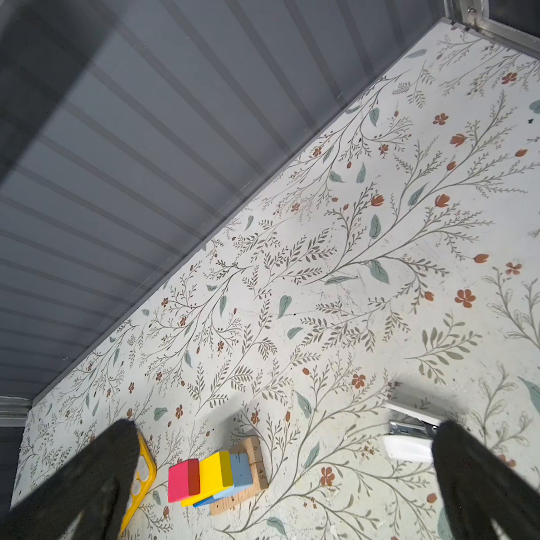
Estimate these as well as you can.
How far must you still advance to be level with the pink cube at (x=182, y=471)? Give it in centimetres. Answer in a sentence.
The fingertips would come level with the pink cube at (x=182, y=471) after a forward move of 12.3cm.

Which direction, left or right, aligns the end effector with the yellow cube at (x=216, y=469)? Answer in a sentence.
For alignment with the yellow cube at (x=216, y=469), the direction of travel is left.

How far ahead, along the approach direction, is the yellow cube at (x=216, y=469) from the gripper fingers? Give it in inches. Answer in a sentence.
Along the gripper's pointing direction, the yellow cube at (x=216, y=469) lies ahead of the fingertips by 4.8in.

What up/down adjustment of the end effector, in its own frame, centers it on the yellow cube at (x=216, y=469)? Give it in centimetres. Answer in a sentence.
The up/down move of the end effector in its own frame that lines it up with the yellow cube at (x=216, y=469) is 21.9cm down.

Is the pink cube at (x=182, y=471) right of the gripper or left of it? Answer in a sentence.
Compared with the jaws, the pink cube at (x=182, y=471) is off to the left.

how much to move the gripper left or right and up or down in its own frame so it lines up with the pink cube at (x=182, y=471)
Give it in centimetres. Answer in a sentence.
The alignment correction needed for the pink cube at (x=182, y=471) in the tool frame is 10.2cm left and 22.5cm down.

